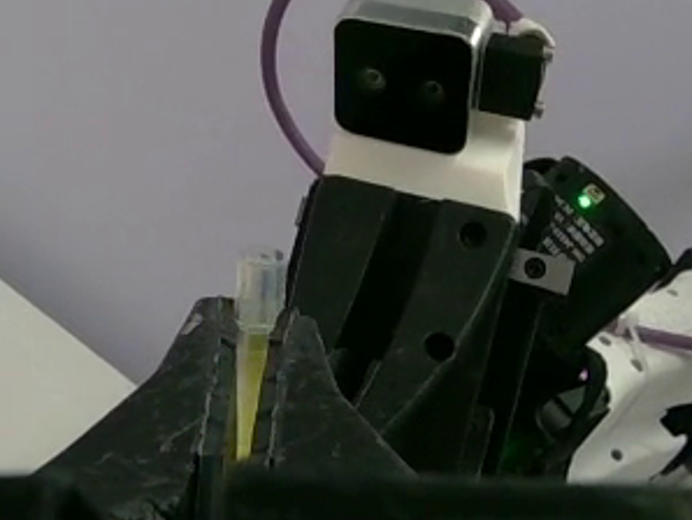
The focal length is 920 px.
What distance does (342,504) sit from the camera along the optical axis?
34mm

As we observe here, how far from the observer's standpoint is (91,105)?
0.74 m

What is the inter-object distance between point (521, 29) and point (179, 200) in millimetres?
526

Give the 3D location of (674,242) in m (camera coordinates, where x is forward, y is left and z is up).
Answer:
(0.744, -0.262, 0.015)

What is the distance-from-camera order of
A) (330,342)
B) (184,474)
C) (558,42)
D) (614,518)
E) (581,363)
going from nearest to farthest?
(614,518), (184,474), (330,342), (581,363), (558,42)

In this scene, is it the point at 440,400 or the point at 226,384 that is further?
the point at 440,400

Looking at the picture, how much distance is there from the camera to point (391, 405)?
0.698 feet

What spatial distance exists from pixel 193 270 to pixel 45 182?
0.15 metres

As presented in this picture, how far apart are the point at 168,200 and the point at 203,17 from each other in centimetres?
15.5

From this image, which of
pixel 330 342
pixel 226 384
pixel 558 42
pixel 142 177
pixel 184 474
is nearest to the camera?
pixel 184 474

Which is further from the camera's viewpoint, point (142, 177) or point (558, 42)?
point (142, 177)

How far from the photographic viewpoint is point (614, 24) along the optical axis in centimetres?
70.0

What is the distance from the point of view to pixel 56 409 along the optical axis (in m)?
0.67

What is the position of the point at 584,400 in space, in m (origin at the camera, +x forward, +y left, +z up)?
(0.395, -0.100, -0.059)

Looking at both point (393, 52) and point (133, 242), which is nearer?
point (393, 52)

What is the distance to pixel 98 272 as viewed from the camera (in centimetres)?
78.5

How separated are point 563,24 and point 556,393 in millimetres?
413

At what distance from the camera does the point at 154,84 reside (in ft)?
2.41

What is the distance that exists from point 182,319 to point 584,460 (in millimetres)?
389

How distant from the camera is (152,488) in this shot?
0.254ft

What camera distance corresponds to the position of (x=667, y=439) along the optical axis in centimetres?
54.2

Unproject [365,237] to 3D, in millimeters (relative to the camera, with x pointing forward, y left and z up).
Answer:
(244, -5, 6)

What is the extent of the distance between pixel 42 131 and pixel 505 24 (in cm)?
56.0
